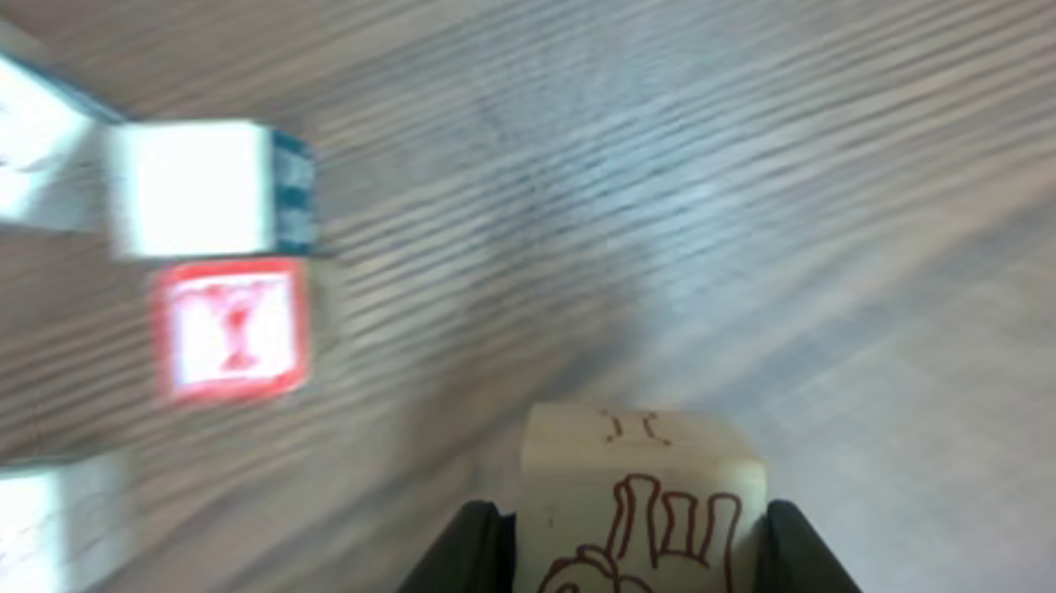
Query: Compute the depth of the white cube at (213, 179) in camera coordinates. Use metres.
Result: 0.179
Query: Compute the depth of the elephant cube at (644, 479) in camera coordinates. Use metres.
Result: 0.083
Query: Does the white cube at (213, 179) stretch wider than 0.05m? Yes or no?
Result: no
